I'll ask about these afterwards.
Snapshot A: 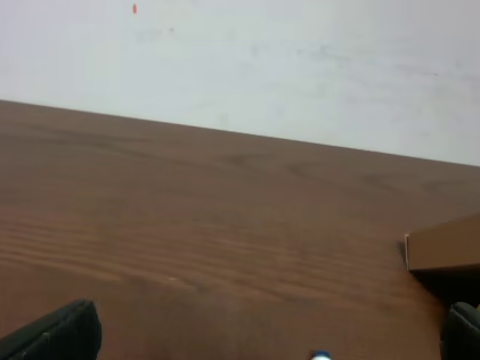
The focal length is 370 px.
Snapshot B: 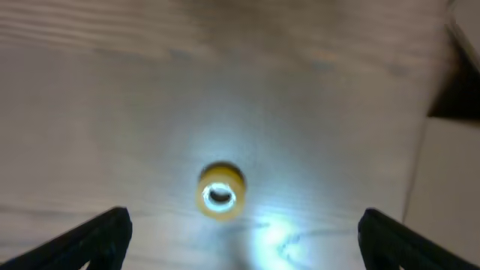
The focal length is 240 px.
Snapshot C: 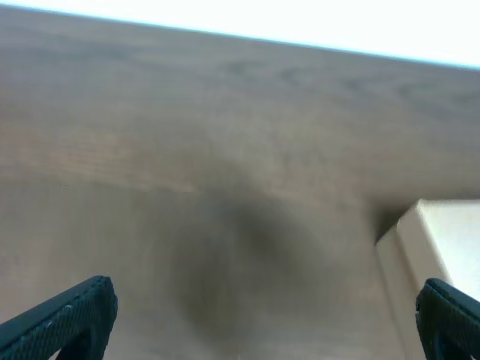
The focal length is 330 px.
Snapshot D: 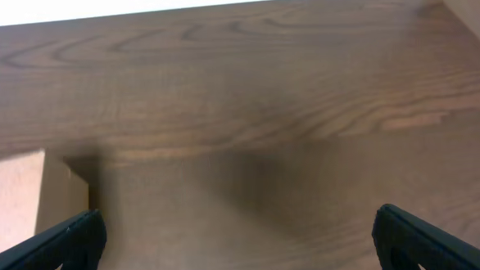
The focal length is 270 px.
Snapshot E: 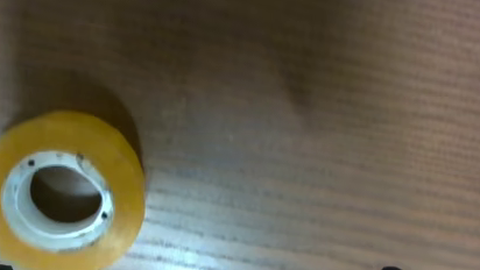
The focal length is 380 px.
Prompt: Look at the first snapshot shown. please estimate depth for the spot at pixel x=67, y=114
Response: Depth: 24.6 inches.

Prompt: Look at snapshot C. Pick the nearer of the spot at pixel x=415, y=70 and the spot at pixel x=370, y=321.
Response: The closer one is the spot at pixel x=370, y=321.

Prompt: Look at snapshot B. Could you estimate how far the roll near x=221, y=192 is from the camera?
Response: That's 10.6 inches.

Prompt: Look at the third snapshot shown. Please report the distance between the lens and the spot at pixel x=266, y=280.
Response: It's roughly 13.4 inches from the lens.

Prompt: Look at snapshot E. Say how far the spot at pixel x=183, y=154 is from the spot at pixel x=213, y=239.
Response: Close to 1.5 inches.

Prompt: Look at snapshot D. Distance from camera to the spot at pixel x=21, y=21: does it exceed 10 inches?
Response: yes

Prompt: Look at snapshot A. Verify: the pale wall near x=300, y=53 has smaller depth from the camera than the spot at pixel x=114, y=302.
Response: no

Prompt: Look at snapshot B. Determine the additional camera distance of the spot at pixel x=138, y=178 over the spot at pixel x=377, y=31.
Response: The spot at pixel x=138, y=178 is 1.7 inches farther back.

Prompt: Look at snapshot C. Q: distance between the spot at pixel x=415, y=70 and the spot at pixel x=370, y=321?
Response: Approximately 18.5 inches.

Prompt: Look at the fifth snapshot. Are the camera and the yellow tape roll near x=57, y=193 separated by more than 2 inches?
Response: yes

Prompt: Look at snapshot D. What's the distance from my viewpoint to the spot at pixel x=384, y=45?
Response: Estimated at 19.8 inches.

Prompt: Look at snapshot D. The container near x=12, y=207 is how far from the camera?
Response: 9.1 inches or so.

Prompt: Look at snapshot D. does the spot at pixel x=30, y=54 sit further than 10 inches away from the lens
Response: yes

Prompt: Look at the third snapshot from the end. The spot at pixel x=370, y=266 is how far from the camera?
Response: 13.9 inches, roughly.

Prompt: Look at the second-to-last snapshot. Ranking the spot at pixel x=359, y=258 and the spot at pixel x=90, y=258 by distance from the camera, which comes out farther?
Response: I think the spot at pixel x=359, y=258.

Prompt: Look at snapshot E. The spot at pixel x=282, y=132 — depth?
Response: It's 5.7 inches away.

